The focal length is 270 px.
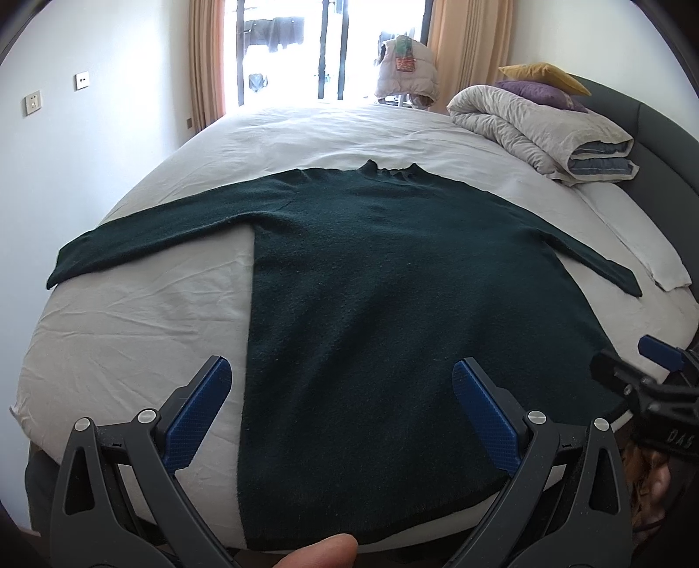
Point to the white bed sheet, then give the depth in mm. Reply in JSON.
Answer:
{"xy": [144, 331], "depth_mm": 222}

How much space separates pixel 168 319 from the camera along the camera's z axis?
237mm

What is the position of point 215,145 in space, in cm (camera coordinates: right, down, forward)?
(-33.0, -35.5, 58.3)

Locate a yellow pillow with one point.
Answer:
(542, 74)

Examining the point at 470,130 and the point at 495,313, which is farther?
the point at 470,130

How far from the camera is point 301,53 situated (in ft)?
5.64

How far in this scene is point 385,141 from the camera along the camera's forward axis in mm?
675

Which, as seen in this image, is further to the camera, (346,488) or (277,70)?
(277,70)

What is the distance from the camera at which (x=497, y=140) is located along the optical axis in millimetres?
967

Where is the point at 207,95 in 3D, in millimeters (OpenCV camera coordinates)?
(-1044, -1449, 1524)

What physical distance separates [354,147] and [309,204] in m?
0.31

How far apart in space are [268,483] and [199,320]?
0.554ft

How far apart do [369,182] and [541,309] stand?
0.35m

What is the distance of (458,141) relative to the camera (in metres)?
0.81

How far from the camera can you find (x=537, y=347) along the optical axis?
23.4 centimetres

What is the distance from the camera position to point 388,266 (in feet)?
1.03

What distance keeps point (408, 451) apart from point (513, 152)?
1.19 meters

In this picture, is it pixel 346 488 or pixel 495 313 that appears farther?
pixel 495 313

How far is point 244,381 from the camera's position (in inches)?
8.59
